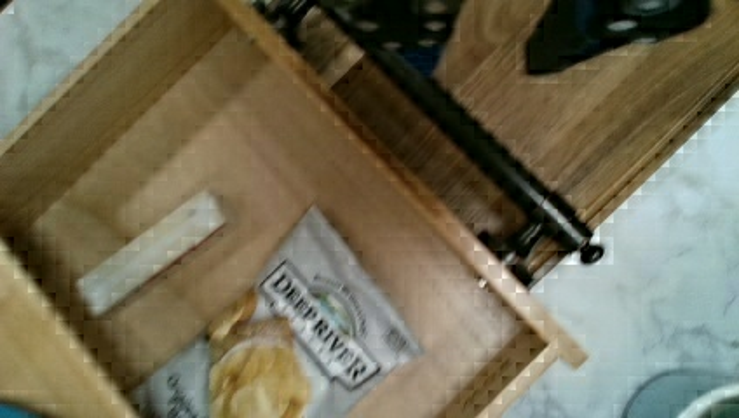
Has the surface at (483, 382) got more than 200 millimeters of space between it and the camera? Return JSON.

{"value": true}

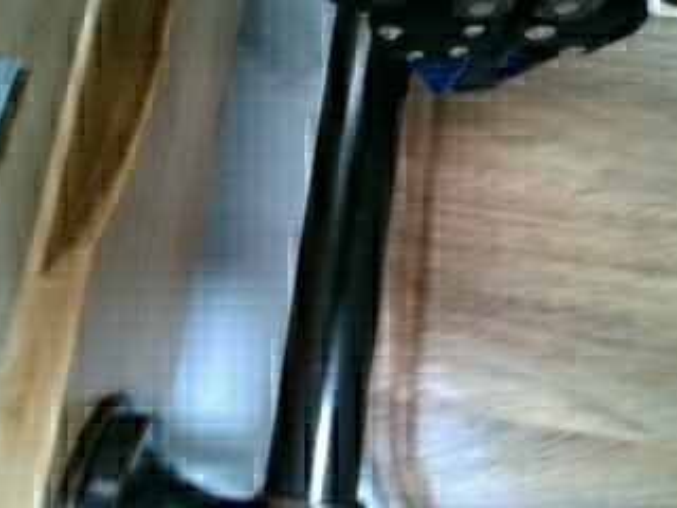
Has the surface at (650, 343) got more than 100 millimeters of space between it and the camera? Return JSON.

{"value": true}

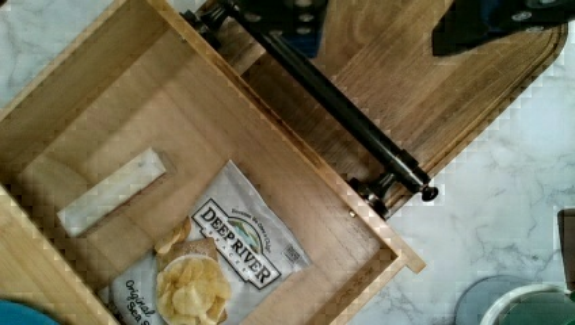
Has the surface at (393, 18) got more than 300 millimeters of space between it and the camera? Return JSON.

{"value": true}

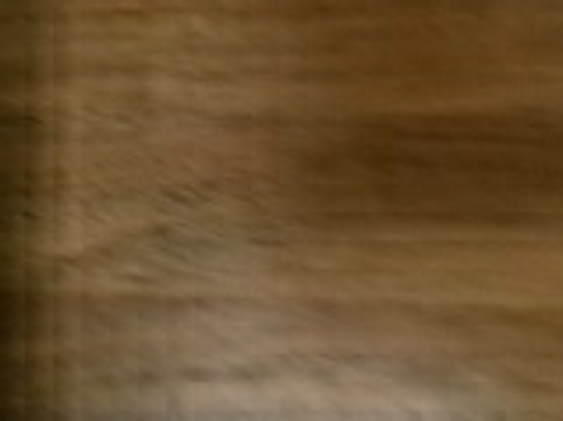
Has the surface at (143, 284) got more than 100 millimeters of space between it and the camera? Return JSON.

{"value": true}

